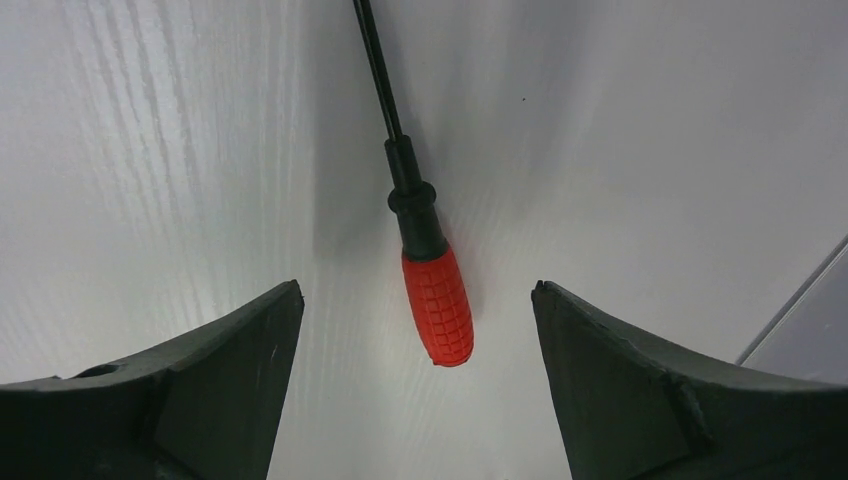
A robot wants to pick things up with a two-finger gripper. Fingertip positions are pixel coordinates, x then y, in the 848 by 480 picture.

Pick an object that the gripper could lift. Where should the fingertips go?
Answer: [[371, 284], [492, 266]]

